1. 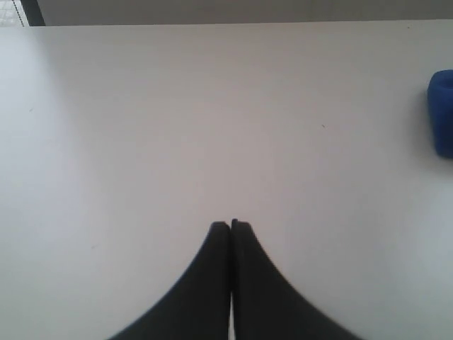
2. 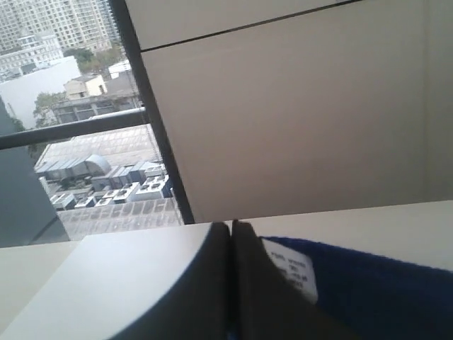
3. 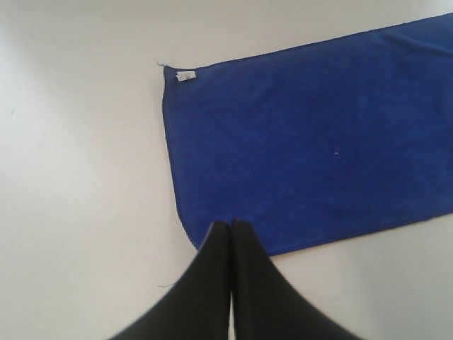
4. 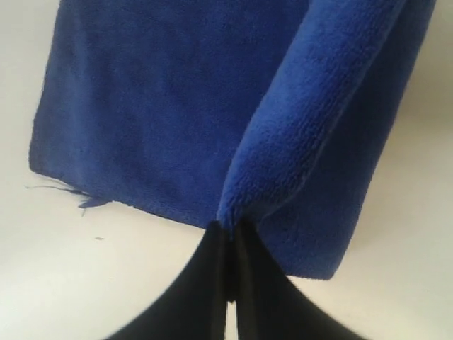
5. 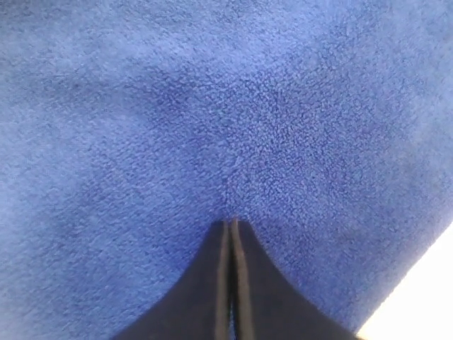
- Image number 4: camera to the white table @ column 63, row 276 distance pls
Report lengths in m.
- 0.267 m
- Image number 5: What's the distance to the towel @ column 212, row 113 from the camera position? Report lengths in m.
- 0.119 m
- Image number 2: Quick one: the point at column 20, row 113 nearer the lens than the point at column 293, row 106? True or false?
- False
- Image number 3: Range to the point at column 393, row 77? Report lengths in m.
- 0.463 m
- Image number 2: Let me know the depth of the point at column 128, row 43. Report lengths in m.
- 1.004 m
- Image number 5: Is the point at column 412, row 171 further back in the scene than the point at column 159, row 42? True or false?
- True
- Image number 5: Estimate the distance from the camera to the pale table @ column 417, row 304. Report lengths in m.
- 0.158 m
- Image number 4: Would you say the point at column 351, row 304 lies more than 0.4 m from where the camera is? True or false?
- False
